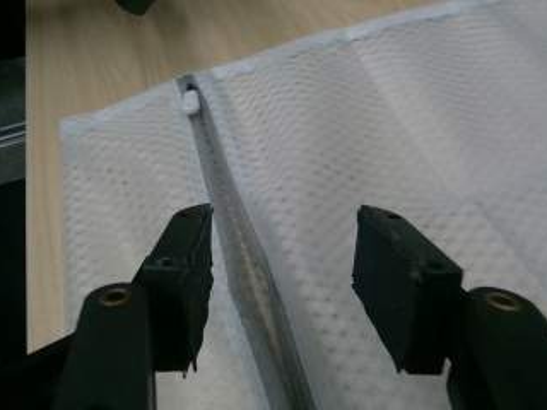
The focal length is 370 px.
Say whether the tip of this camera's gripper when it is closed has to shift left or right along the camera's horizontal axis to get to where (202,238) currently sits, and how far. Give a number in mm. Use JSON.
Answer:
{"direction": "left", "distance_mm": 18}

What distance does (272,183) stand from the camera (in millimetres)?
183

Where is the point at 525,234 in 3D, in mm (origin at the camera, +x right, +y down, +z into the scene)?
(113, 13, 174)

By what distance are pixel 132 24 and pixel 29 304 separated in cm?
21.3

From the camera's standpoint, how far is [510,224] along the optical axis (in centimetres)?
17.6

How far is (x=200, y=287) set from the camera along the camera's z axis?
86 millimetres

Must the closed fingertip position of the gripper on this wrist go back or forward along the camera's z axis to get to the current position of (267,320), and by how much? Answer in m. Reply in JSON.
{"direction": "forward", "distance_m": 0.041}

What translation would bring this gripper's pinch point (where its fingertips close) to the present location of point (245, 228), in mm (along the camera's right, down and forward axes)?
(-14, 4, 63)

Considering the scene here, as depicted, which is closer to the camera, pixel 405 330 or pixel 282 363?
pixel 405 330

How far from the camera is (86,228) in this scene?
18.4cm

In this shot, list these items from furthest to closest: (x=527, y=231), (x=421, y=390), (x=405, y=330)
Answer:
(x=527, y=231) > (x=421, y=390) > (x=405, y=330)

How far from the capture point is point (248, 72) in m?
0.235

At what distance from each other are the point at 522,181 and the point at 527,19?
133 mm

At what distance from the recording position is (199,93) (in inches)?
8.86

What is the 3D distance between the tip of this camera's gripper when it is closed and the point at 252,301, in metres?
0.057

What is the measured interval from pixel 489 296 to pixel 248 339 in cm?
10.1

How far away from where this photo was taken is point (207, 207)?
0.107 meters

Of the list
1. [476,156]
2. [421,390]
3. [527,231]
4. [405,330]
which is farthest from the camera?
[476,156]

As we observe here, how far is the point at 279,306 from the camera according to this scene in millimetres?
154

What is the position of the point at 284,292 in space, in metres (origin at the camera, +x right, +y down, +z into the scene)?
(0.004, 0.037, 0.156)

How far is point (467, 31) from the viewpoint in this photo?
24.8cm

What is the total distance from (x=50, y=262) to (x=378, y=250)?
0.525ft

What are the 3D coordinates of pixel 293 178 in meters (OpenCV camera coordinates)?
(0.009, -0.013, 0.181)

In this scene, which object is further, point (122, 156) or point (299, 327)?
point (122, 156)

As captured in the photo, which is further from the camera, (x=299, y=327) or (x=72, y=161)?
(x=72, y=161)

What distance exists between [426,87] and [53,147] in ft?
0.731

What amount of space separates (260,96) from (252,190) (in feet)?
0.222
